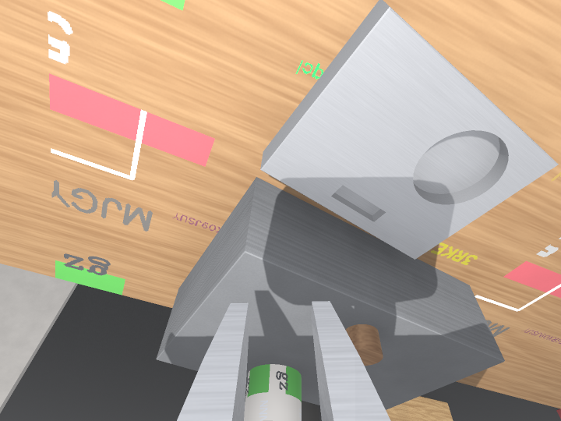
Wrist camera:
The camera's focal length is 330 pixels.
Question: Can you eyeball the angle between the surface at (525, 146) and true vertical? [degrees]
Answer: About 90°.

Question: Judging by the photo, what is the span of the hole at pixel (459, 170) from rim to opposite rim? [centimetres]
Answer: About 3.9 centimetres.

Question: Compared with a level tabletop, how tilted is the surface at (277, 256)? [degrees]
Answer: About 90°.

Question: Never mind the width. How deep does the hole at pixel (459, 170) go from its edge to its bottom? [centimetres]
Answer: About 0.8 centimetres.

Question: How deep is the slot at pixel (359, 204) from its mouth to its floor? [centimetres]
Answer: About 0.5 centimetres.

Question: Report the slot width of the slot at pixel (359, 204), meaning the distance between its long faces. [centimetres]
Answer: About 0.8 centimetres.

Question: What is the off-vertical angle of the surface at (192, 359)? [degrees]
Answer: About 90°.

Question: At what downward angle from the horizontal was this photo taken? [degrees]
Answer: About 49°.

